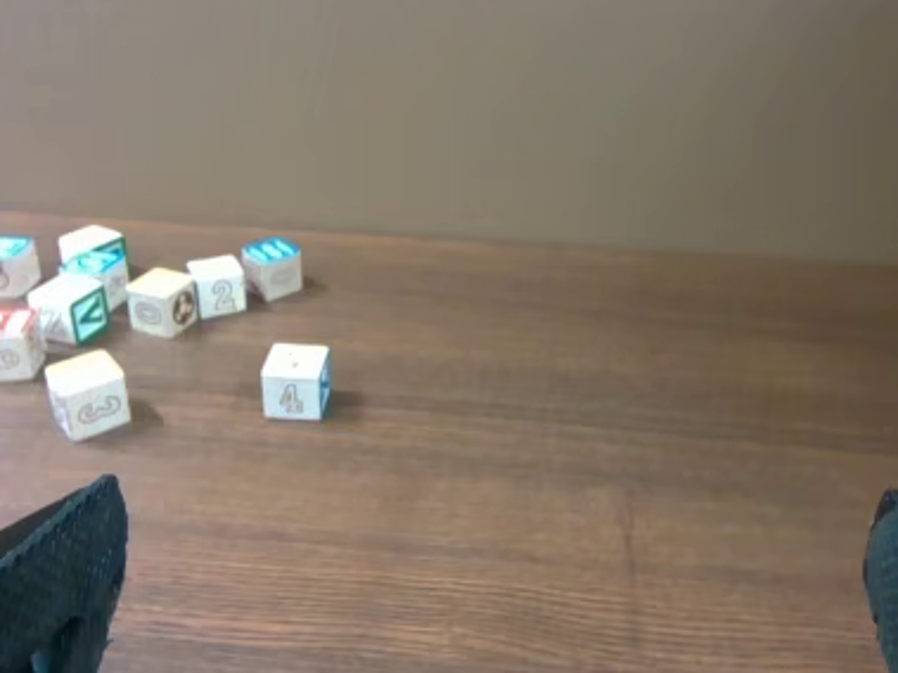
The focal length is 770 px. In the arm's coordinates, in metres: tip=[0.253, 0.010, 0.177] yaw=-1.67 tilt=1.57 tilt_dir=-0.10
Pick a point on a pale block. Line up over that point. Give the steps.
Pale block: at (1, 340)
Spot straight below the gripper: below the image
Offset right in the image ~ -0.261 m
Offset up in the image ~ 0.281 m
Image right, in the arm's axes = (cos(yaw), sin(yaw)) = (cos(-1.67), sin(-1.67)) = (-0.099, -0.995)
Image up, in the arm's axes = (-sin(yaw), cos(yaw)) = (0.995, -0.099)
Move = offset right * image right + offset up * image up = -0.261 * (-0.099, -0.995) + 0.281 * (0.995, -0.099) = (0.305, 0.232) m
Target = tip + move = (0.253, 0.010) + (0.305, 0.232) = (0.558, 0.242) m
Length of the move = sqrt(0.305**2 + 0.232**2) = 0.383 m
Lined up before the move (within 0.02 m)? 0.383 >= 0.02, so no
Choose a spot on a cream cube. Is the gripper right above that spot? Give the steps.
Cream cube: at (86, 380)
Spot straight below the gripper: below the image
Offset right in the image ~ -0.196 m
Offset up in the image ~ 0.246 m
Image right, in the arm's axes = (cos(yaw), sin(yaw)) = (cos(-1.67), sin(-1.67)) = (-0.099, -0.995)
Image up, in the arm's axes = (-sin(yaw), cos(yaw)) = (0.995, -0.099)
Move = offset right * image right + offset up * image up = -0.196 * (-0.099, -0.995) + 0.246 * (0.995, -0.099) = (0.264, 0.171) m
Target = tip + move = (0.253, 0.010) + (0.264, 0.171) = (0.517, 0.181) m
Length of the move = sqrt(0.264**2 + 0.171**2) = 0.315 m
Lined up (within 0.02 m)? 0.315 >= 0.02, so no
